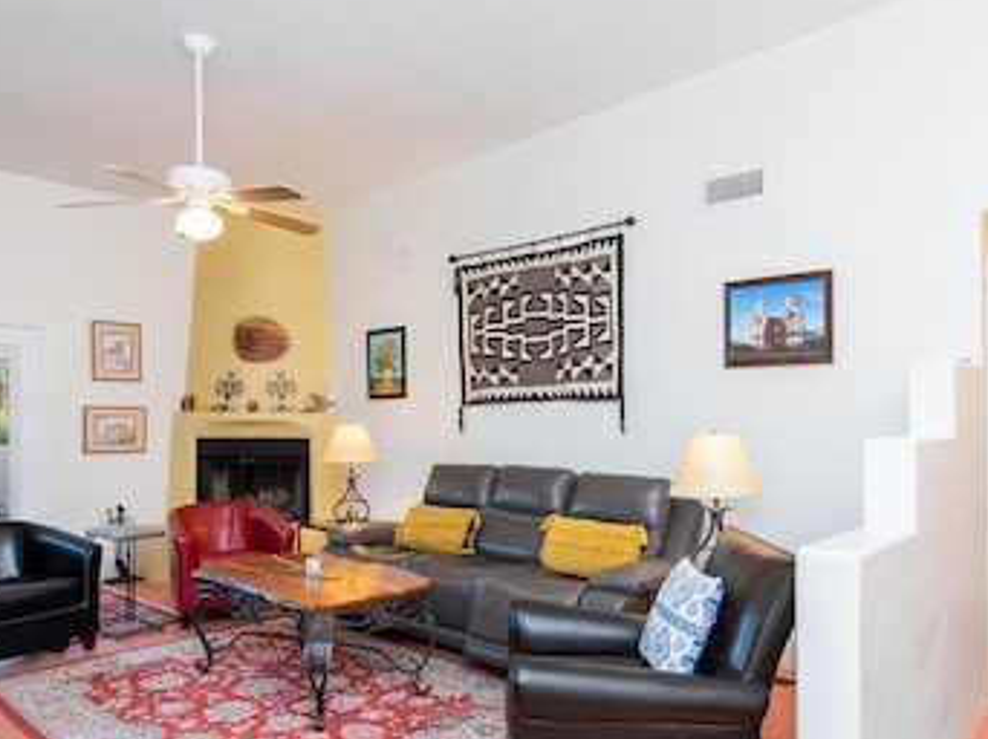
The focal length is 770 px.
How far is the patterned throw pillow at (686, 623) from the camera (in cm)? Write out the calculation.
Edges: (702, 567), (659, 672)
Real size ≈ 36.6 cm
Size in pixels = √((702 - 659)² + (672 - 567)²) = 113 px
Depth = focal length · real size / size in pixels = 770 · 36.6 / 113 = 249.4 cm
